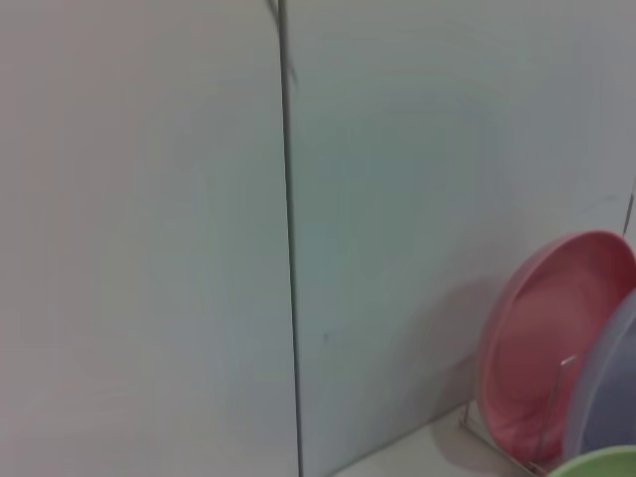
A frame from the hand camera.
The pink plate near (547,348) — depth? Roughly is fine. -> 51cm
Camera distance of pixel (359,307)? Roughly is fine. -> 45cm
what is distance of pixel (572,238) to the camera
Roughly is fine. -> 45cm
Distance of pixel (368,398) from the lens? Roughly is fine. -> 49cm
Farther one, pixel (359,279) or pixel (98,427)? -> pixel (359,279)
From this vantage point, how far off is pixel (226,119)? Roughly is fine. -> 34cm
